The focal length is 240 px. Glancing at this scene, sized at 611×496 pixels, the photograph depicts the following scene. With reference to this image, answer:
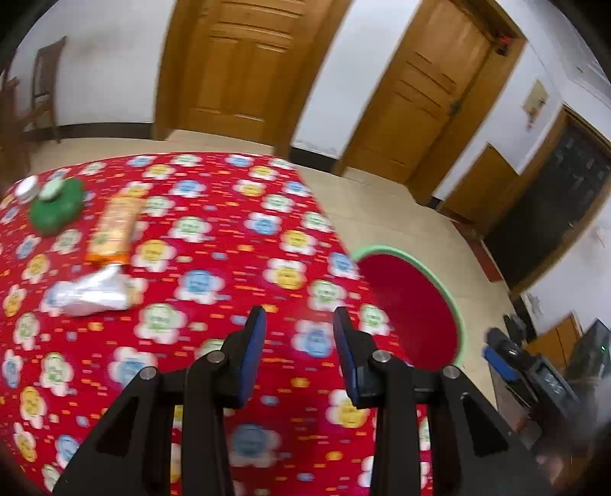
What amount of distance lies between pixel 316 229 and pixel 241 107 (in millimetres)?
1528

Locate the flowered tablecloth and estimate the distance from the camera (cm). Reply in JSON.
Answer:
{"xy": [229, 237], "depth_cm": 24.8}

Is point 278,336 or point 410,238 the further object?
point 410,238

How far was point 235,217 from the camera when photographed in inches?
10.60

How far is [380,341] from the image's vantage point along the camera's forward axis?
0.726 ft

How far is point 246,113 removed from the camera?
1.422m

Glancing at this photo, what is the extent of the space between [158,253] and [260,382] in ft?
0.507

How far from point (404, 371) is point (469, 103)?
7.353 feet

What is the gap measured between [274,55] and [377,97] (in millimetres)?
725

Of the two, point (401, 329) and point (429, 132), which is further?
point (429, 132)

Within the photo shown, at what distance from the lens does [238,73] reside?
1181 mm

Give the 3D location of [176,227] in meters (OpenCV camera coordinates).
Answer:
(-0.137, -0.027, 0.228)

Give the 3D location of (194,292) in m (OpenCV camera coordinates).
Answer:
(-0.097, 0.035, 0.192)

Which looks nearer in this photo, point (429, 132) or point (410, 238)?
point (410, 238)

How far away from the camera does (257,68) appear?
1171mm

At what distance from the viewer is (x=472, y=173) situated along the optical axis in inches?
64.79

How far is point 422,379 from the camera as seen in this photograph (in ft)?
0.218

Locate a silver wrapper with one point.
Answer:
(92, 292)

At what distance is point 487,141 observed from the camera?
4.562 feet
